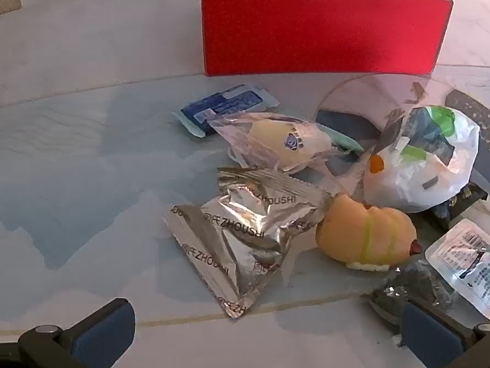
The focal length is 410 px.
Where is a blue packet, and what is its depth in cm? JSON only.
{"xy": [244, 98], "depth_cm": 40.6}
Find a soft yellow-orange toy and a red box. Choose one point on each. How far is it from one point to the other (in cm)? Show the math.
Soft yellow-orange toy: at (366, 237), depth ≈ 27.6 cm
Red box: at (287, 3), depth ≈ 38.5 cm
Difference in the image plane ≈ 23.1 cm
Depth difference = 38.5 - 27.6 = 10.9 cm
Straight-line distance = √(difference in the image plane² + depth difference²) = √(23.1² + 10.9²) = 25.5 cm
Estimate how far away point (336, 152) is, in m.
0.356
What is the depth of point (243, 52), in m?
0.431
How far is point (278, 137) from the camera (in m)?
0.321
